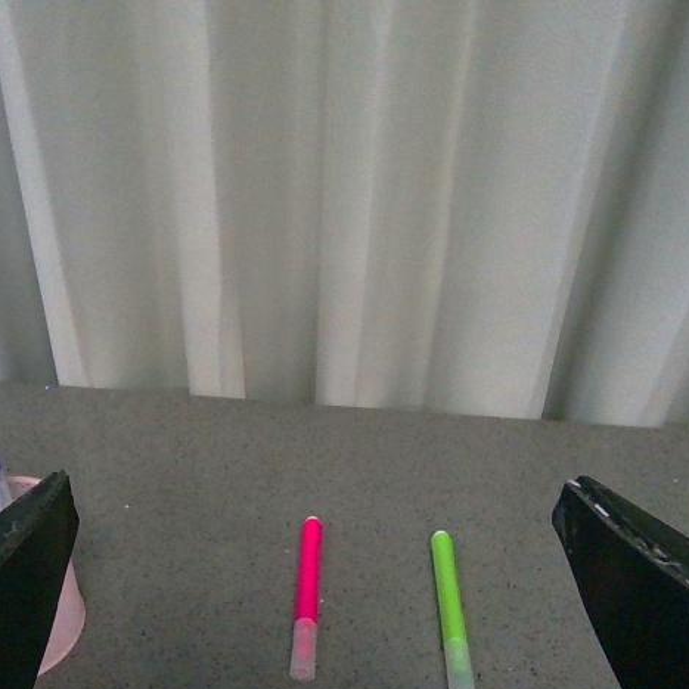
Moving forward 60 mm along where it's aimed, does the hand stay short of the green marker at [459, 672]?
Yes
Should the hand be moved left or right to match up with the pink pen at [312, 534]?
right
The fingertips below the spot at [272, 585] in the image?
No
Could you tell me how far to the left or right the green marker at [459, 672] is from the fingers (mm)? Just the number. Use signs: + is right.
115
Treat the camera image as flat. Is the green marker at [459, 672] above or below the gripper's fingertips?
Below
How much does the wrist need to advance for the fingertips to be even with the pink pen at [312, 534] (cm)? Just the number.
25
